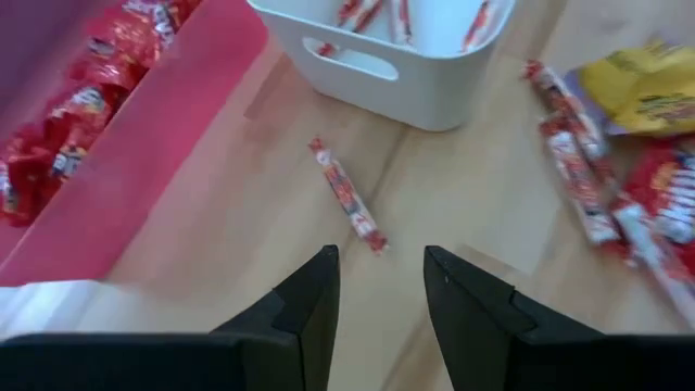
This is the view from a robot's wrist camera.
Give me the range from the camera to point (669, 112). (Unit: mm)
174 millimetres.

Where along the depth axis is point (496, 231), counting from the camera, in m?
0.199 metres.

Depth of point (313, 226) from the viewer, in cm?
22.3 centimetres.

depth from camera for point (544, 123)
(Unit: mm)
210 millimetres.

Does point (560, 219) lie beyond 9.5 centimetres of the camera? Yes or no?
Yes.

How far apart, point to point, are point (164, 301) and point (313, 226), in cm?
11.0 centimetres.

